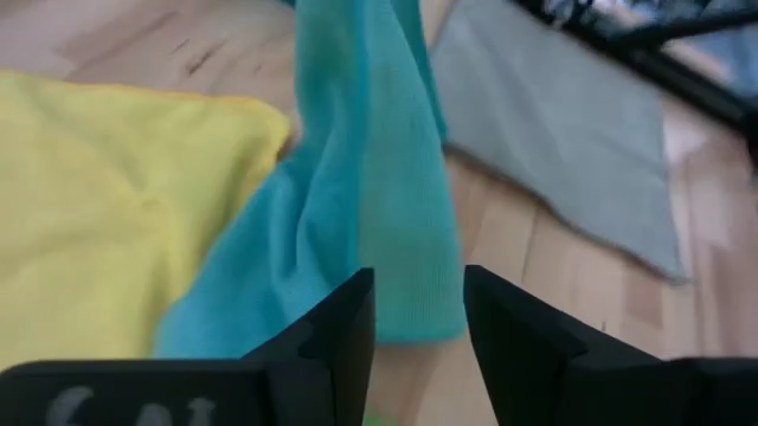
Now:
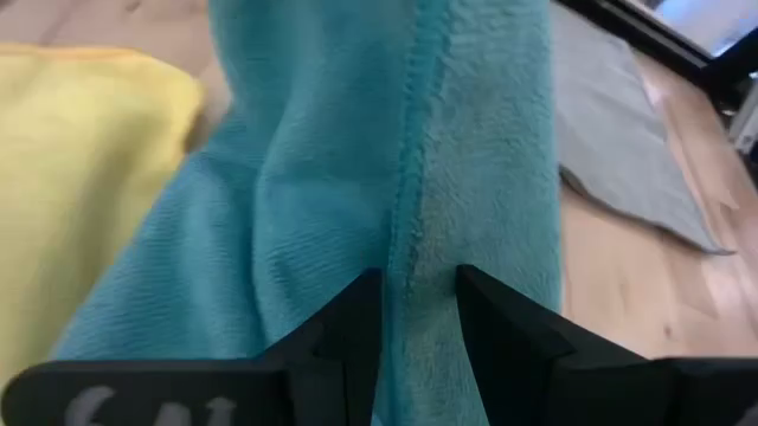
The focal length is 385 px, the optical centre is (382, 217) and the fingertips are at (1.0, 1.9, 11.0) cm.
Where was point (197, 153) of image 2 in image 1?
[283, 162]
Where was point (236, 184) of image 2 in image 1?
[300, 183]
